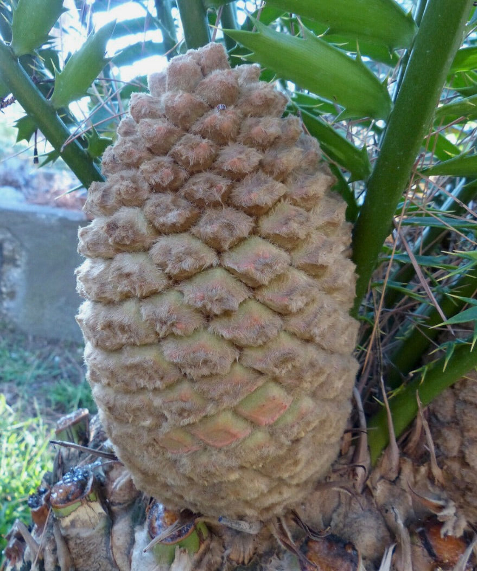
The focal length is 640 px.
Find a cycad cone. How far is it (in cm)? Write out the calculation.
Position in the image: (217, 294)
Edges: (201, 51), (235, 517)
Apparent size = √((235 − 201)² + (517 − 51)²) = 467 px
Physical size ≈ 39.0 cm
Depth = focal length × physical size / apparent size = 640 × 39.0 / 467 = 53.4 cm
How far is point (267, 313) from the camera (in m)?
0.522
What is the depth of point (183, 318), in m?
0.512
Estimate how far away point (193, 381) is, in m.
0.523
